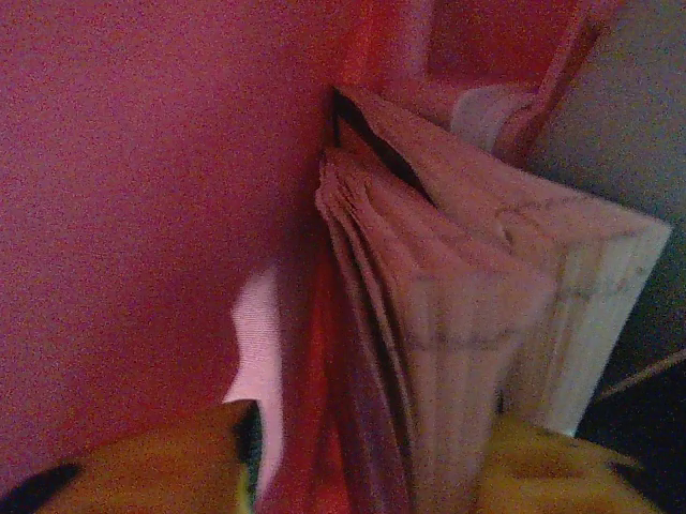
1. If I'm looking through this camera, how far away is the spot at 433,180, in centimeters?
8.3 centimeters
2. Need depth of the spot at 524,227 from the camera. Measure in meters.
0.069 meters
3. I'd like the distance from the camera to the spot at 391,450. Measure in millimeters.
68 millimeters
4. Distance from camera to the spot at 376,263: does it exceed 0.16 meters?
no
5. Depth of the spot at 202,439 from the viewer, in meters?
0.073 meters
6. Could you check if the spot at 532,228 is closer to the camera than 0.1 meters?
yes
